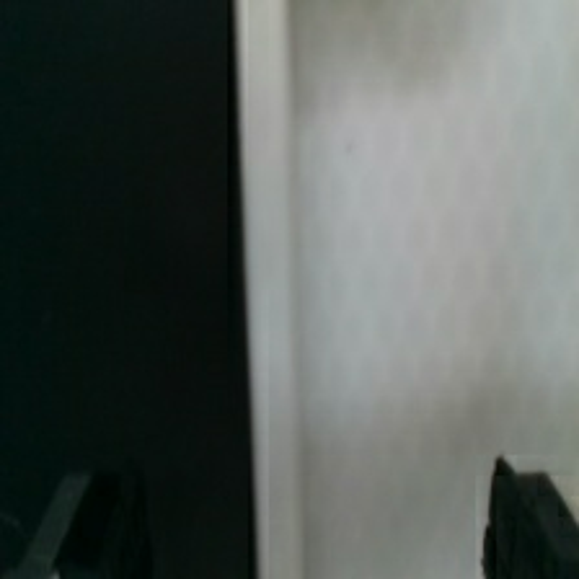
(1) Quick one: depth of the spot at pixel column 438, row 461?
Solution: 0.104 metres
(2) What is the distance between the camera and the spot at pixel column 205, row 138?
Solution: 0.097 metres
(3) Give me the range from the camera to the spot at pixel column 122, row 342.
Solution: 0.107 metres
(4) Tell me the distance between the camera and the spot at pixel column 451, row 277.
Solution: 0.097 metres
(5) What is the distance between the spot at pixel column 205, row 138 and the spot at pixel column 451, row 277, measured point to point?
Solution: 0.061 metres
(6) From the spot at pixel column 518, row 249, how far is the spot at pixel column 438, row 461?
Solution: 0.035 metres
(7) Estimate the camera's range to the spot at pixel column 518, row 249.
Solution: 0.095 metres
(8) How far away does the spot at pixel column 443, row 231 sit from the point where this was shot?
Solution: 0.095 metres
